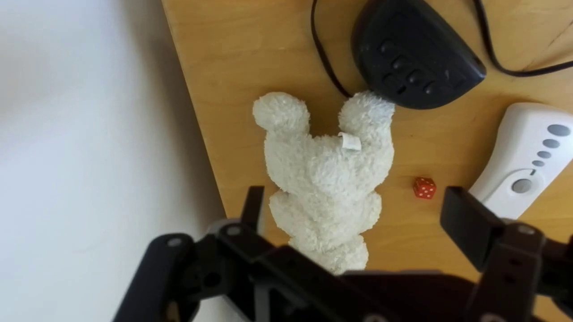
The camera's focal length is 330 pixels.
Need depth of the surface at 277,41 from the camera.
0.271 m
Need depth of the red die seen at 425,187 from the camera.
0.309 m
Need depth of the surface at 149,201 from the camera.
0.329 m
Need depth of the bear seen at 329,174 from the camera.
0.234 m
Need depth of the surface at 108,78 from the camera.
0.279 m
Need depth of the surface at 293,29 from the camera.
0.265 m
